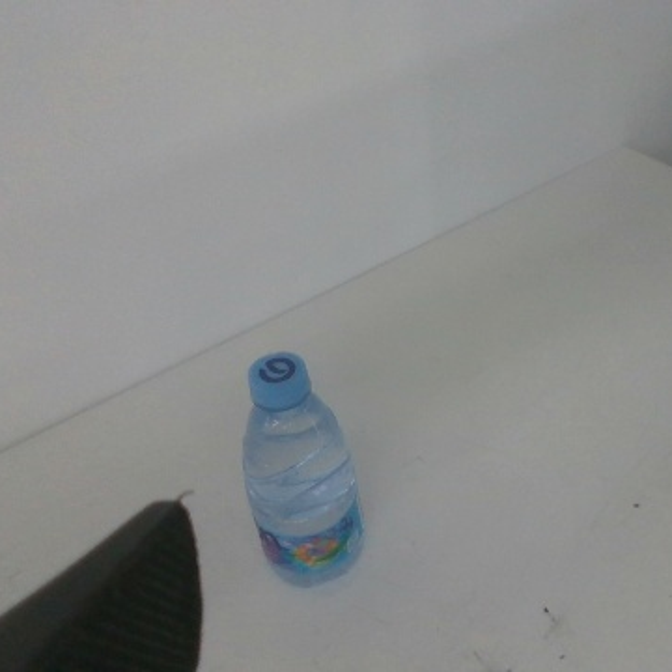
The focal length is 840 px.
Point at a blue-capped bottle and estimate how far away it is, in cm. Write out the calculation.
Pixel: (299, 469)
Opposite edges: (245, 480), (347, 455)
Apparent size = sqrt((347 - 245)**2 + (480 - 455)**2) = 105 px
Physical size ~ 6.0 cm
Depth = focal length * physical size / apparent size = 840 * 6.0 / 105 = 48.0 cm
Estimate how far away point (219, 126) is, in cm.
62.6
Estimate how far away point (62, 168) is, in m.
0.570
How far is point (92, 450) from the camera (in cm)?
65.0
